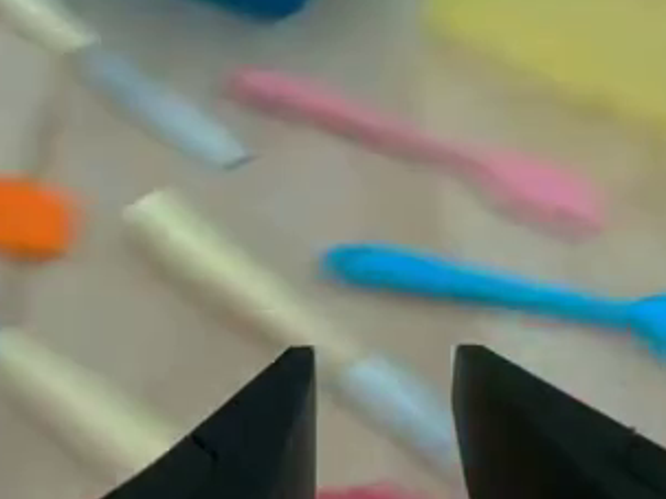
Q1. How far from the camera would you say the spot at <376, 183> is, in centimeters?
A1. around 35.1 cm

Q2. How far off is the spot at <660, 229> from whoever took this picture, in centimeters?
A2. around 37.1 cm

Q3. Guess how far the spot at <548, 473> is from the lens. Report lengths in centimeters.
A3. around 7.2 cm

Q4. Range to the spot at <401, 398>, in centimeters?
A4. around 27.3 cm

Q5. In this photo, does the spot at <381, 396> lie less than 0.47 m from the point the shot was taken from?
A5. yes

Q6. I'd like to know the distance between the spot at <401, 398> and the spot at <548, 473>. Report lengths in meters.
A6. around 0.204 m

